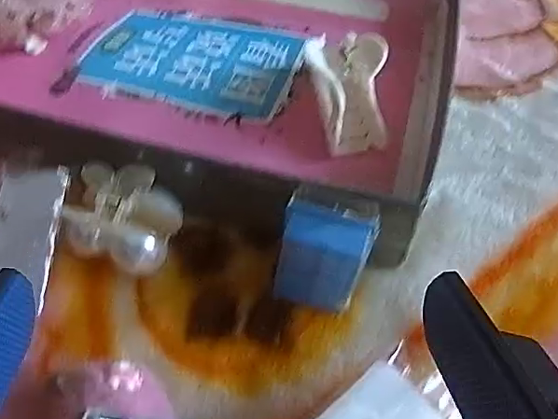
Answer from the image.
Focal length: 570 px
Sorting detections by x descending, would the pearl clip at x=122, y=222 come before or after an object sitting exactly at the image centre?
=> after
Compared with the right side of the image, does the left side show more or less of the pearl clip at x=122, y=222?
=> more
